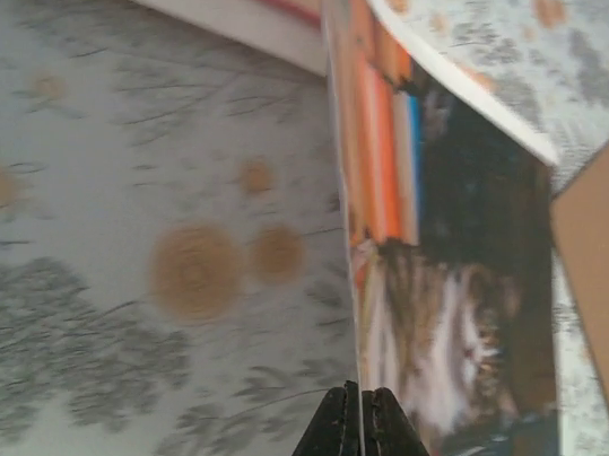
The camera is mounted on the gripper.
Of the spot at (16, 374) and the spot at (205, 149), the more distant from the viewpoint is the spot at (205, 149).
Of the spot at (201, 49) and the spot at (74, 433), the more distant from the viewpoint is the spot at (201, 49).
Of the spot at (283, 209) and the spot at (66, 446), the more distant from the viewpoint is the spot at (283, 209).
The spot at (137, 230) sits 200 millimeters from the camera.
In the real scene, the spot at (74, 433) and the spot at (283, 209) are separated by 127 millimeters, point to point.
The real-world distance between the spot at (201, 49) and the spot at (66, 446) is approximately 169 millimeters.
